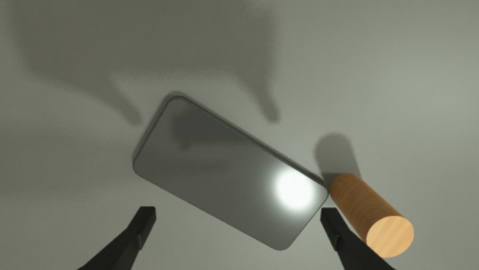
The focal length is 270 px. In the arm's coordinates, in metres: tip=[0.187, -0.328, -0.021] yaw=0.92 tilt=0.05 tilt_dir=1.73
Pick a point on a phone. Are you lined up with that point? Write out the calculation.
Phone: pixel (228, 175)
Where the gripper would land: (235, 169)
Error right in the picture ≈ -0.006 m
Error up in the picture ≈ -0.004 m
Picture right, in the arm's axes = (cos(yaw), sin(yaw)) = (cos(0.92), sin(0.92)) = (0.606, 0.796)
Picture up, in the arm's axes = (-sin(yaw), cos(yaw)) = (-0.796, 0.606)
Move = error right × picture right + error up × picture up = -0.006 × (0.606, 0.796) + (-0.004) × (-0.796, 0.606) = (0.000, -0.007) m
Target = tip + move = (0.187, -0.328) + (0.000, -0.007) = (0.187, -0.335) m
Length of the move = √(0.000² + (-0.007)²) = 0.007 m
Lined up (within 0.02 m)? 0.007 < 0.02, so yes
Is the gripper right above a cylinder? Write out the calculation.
Cylinder: pixel (371, 216)
Where the gripper would land: (235, 169)
Error right in the picture ≈ 0.087 m
Error up in the picture ≈ -0.012 m
Picture right, in the arm's axes = (cos(yaw), sin(yaw)) = (cos(0.92), sin(0.92)) = (0.606, 0.796)
Picture up, in the arm's axes = (-sin(yaw), cos(yaw)) = (-0.796, 0.606)
Move = error right × picture right + error up × picture up = 0.087 × (0.606, 0.796) + (-0.012) × (-0.796, 0.606) = (0.062, 0.062) m
Target = tip + move = (0.187, -0.328) + (0.062, 0.062) = (0.249, -0.266) m
Length of the move = √(0.062² + 0.062²) = 0.088 m
Lined up (within 0.02 m)? 0.088 ≥ 0.02, so no
